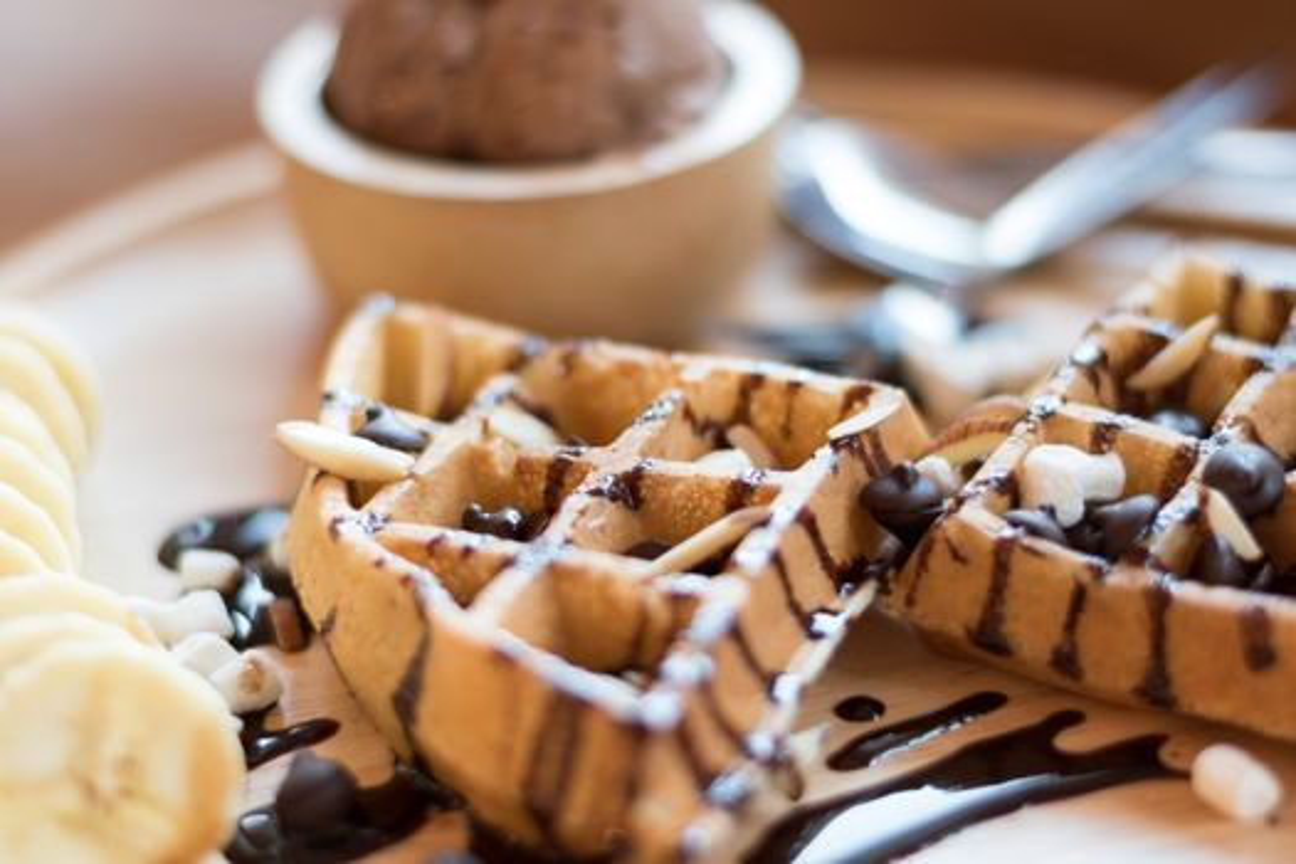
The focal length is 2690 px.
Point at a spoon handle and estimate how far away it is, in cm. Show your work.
Pixel: (1126, 164)
Edge pixels: (983, 255), (1277, 67)
Size in the image = sqrt((1277 - 983)^2 + (255 - 67)^2) = 349 px
Real size ≈ 6.0 cm
Distance = focal length * real size / size in the image = 2690 * 6.0 / 349 = 46.2 cm
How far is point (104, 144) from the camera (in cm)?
58.4
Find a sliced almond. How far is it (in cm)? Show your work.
Pixel: (344, 452)
Edge pixels: (275, 430), (408, 472)
Size in the image = sqrt((408 - 275)^2 + (472 - 430)^2) = 139 px
Real size ≈ 1.8 cm
Distance = focal length * real size / size in the image = 2690 * 1.8 / 139 = 34.8 cm
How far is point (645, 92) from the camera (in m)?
0.417
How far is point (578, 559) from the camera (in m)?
0.331
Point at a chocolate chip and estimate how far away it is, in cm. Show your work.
Pixel: (314, 793)
Edge pixels: (285, 828), (341, 766)
Size in the image = sqrt((341 - 285)^2 + (828 - 766)^2) = 84 px
Real size ≈ 1.0 cm
Distance = focal length * real size / size in the image = 2690 * 1.0 / 84 = 32.0 cm
